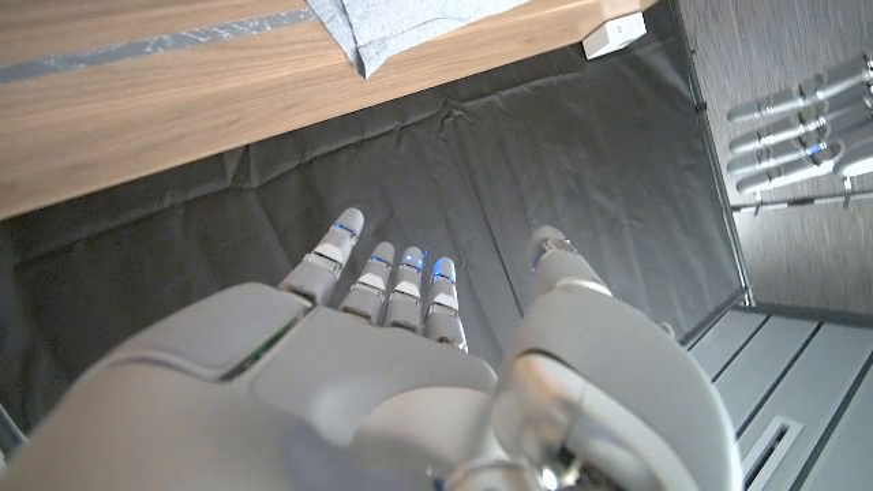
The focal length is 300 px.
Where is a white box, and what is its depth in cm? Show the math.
Position in the image: (614, 33)
Edges: (583, 46), (643, 24)
Size in the image = √((643 − 583)² + (46 − 24)²) = 64 px
Real size ≈ 16.6 cm
Depth = focal length × real size ÷ size in the image = 300 × 16.6 ÷ 64 = 77.8 cm
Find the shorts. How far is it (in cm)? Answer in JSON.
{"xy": [397, 25], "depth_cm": 34.8}
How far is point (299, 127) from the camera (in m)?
0.515
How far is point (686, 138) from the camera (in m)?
0.908
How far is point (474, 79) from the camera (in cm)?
66.0
